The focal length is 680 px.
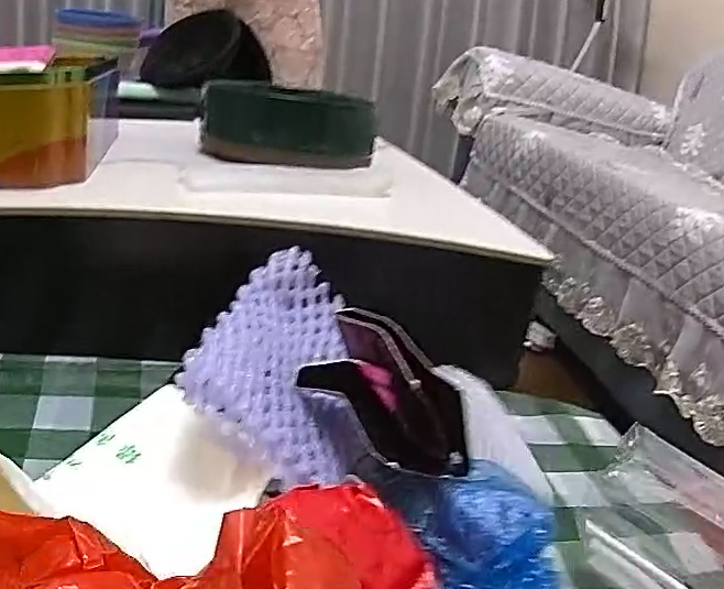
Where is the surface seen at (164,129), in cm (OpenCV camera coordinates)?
(-18.3, -16.7, 63.6)

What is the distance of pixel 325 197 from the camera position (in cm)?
44.4

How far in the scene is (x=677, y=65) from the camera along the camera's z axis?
7.051 feet

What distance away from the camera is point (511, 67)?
176.6 cm

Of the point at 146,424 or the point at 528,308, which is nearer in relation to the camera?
the point at 146,424

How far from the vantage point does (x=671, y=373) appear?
95.6cm

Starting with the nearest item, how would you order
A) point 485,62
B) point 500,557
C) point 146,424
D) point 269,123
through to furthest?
point 500,557 → point 146,424 → point 269,123 → point 485,62

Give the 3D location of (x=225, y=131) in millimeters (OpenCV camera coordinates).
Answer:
(-98, -127, 505)

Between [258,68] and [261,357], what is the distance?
57.9cm

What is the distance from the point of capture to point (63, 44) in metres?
0.791

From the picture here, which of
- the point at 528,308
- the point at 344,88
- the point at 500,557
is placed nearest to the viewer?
the point at 500,557

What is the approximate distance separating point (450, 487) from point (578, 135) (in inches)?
61.58

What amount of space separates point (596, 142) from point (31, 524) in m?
1.702

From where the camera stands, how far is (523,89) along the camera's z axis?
177.4cm

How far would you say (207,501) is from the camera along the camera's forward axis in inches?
9.89

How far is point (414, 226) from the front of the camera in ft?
1.387

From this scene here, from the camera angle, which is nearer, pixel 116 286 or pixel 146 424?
pixel 146 424

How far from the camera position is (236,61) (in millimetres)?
756

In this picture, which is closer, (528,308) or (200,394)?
(200,394)

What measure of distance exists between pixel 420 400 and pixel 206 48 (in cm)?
61.6

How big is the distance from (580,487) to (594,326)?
2.865ft

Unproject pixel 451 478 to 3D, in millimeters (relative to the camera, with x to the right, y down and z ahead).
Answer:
(39, 73, 270)

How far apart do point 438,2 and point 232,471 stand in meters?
2.227
